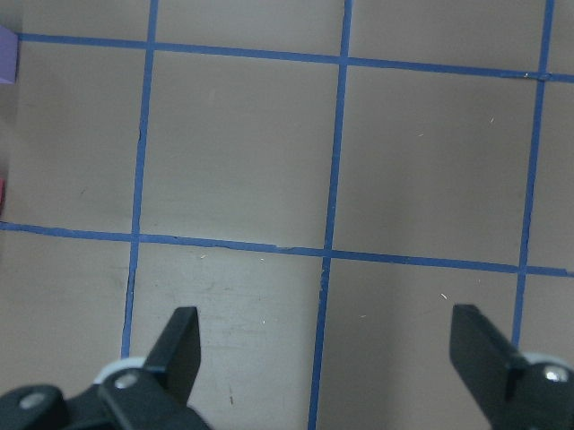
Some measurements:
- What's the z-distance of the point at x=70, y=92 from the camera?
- 51.7 cm from the camera.
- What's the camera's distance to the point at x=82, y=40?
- Its depth is about 51.6 cm.
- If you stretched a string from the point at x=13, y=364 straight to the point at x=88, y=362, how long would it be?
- approx 9.6 cm
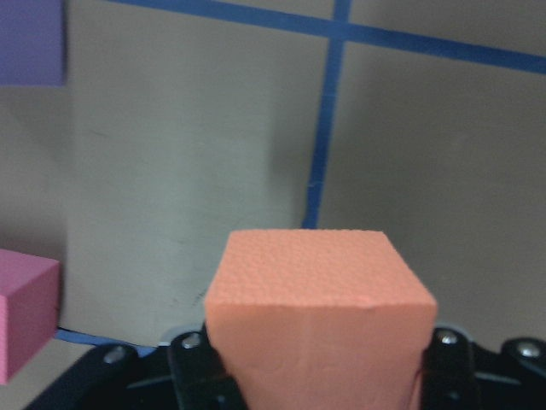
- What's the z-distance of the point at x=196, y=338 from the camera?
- 11.0 cm from the camera.
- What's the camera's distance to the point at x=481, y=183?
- Its depth is about 25.4 cm.
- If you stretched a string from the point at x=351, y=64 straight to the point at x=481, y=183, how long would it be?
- approx 11.1 cm
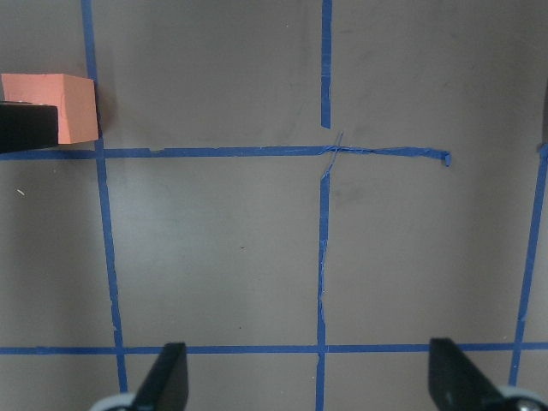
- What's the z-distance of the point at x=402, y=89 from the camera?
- 41.4 cm from the camera.
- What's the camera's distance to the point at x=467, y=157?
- Its depth is about 42.9 cm.
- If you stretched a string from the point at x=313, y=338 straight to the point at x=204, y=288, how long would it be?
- approx 14.5 cm
